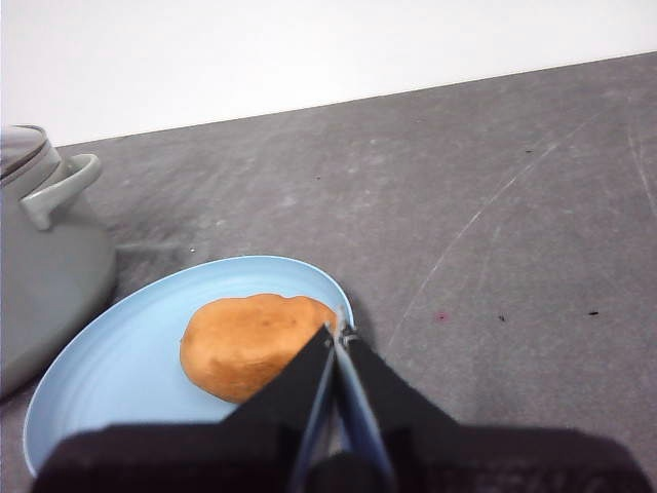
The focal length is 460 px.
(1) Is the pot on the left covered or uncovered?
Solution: It appears to be covered with a lid.
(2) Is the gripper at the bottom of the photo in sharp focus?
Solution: No, the gripper looks blurry, especially toward the bottom edge.
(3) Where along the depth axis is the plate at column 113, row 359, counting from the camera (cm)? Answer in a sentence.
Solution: The camera's distance to the plate at column 113, row 359 comes out to 32.2cm.
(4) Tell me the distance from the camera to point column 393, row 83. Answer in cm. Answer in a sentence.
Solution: Relative to the camera, point column 393, row 83 sits at a depth of 72.6cm.
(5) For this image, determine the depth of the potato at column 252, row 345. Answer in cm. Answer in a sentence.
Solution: The camera is separated from the potato at column 252, row 345 by 24.2cm.
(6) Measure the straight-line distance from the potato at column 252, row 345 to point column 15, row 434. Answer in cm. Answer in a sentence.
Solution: The 3D distance between the potato at column 252, row 345 and point column 15, row 434 comes to 17.9cm.
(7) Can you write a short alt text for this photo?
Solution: A robot gripper reaches toward a tan, lumpy object on a light blue plate, with a grey pot at the left.
